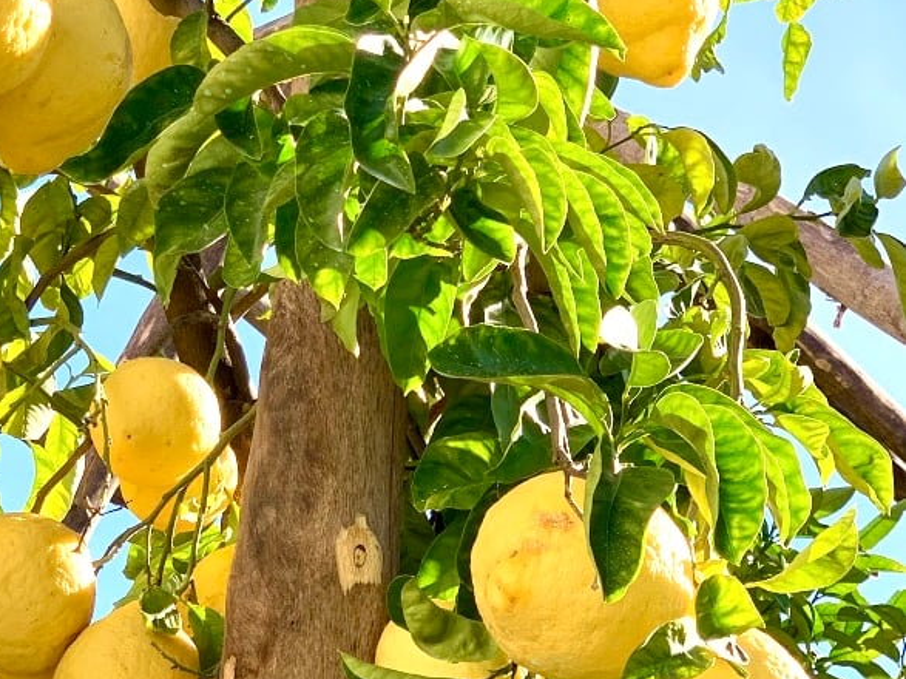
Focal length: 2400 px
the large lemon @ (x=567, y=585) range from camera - 1.106 m.
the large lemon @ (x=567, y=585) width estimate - 0.090 m.
